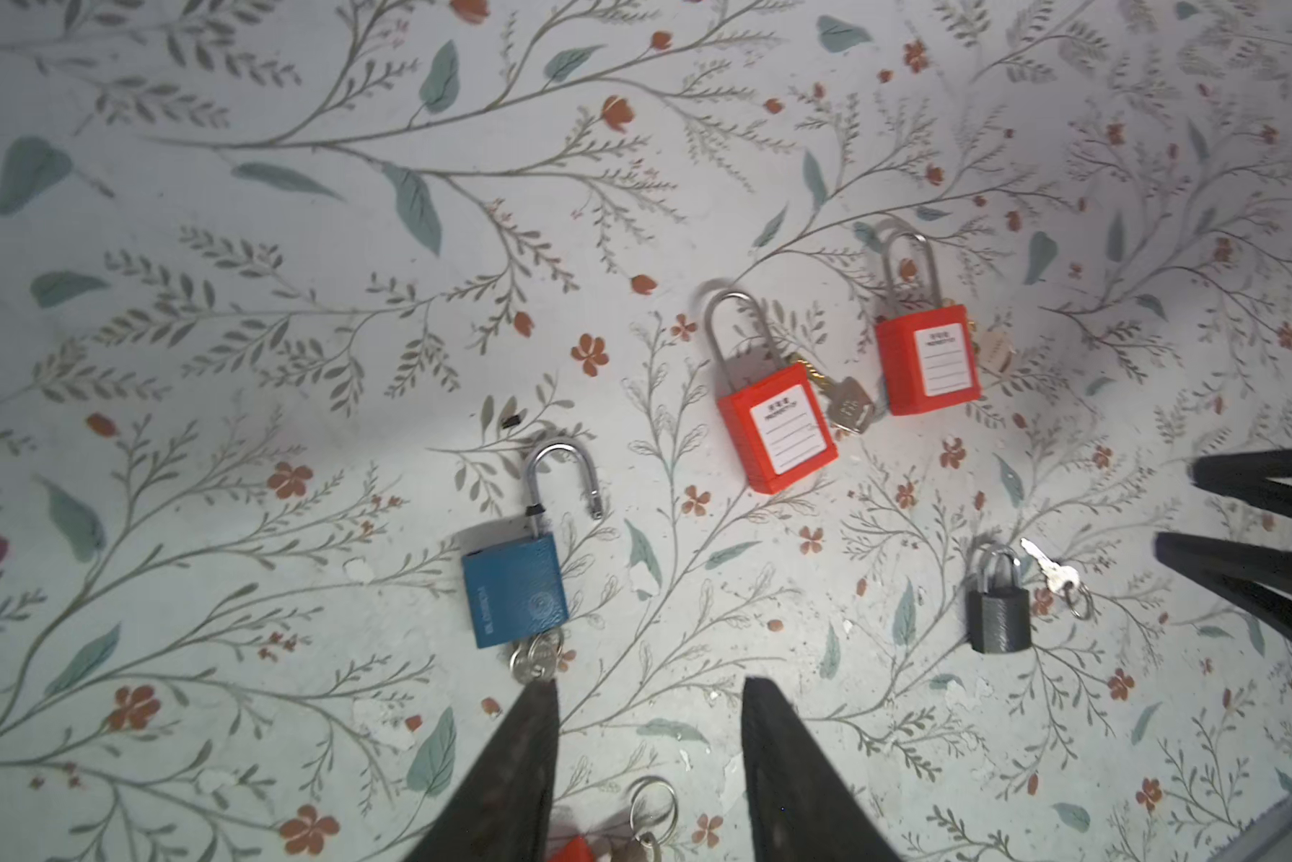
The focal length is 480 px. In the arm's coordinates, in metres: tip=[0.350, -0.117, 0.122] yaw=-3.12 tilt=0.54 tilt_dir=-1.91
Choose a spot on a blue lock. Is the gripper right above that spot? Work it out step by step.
Blue lock: at (515, 590)
Where the gripper would land: (587, 563)
Error right in the image ≈ -0.030 m
Error up in the image ≈ -0.005 m
Image right, in the arm's axes = (cos(yaw), sin(yaw)) = (cos(-3.12), sin(-3.12)) = (-1.000, -0.022)
Image up, in the arm's axes = (-sin(yaw), cos(yaw)) = (0.022, -1.000)
Move = error right · image right + error up · image up = -0.030 · (-1.000, -0.022) + (-0.005) · (0.022, -1.000) = (0.030, 0.006) m
Goal = tip + move = (0.350, -0.117) + (0.030, 0.006) = (0.380, -0.111) m
Distance to move = √(0.030² + 0.006²) = 0.031 m
Lined up (within 0.02 m)? 0.031 ≥ 0.02, so no
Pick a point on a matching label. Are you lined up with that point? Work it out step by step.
Matching label: at (785, 419)
Where the gripper would land: (587, 563)
Error right in the image ≈ 0.085 m
Error up in the image ≈ 0.059 m
Image right, in the arm's axes = (cos(yaw), sin(yaw)) = (cos(-3.12), sin(-3.12)) = (-1.000, -0.022)
Image up, in the arm's axes = (-sin(yaw), cos(yaw)) = (0.022, -1.000)
Move = error right · image right + error up · image up = 0.085 · (-1.000, -0.022) + 0.059 · (0.022, -1.000) = (-0.084, -0.061) m
Goal = tip + move = (0.350, -0.117) + (-0.084, -0.061) = (0.266, -0.178) m
Distance to move = √((-0.084)² + (-0.061)²) = 0.104 m
Lined up (within 0.02 m)? 0.104 ≥ 0.02, so no
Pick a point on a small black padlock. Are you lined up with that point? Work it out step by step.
Small black padlock: at (996, 606)
Where the gripper would land: (587, 563)
Error right in the image ≈ 0.207 m
Error up in the image ≈ -0.029 m
Image right, in the arm's axes = (cos(yaw), sin(yaw)) = (cos(-3.12), sin(-3.12)) = (-1.000, -0.022)
Image up, in the arm's axes = (-sin(yaw), cos(yaw)) = (0.022, -1.000)
Move = error right · image right + error up · image up = 0.207 · (-1.000, -0.022) + (-0.029) · (0.022, -1.000) = (-0.208, 0.024) m
Goal = tip + move = (0.350, -0.117) + (-0.208, 0.024) = (0.142, -0.093) m
Distance to move = √((-0.208)² + 0.024²) = 0.209 m
Lined up (within 0.02 m)? 0.209 ≥ 0.02, so no
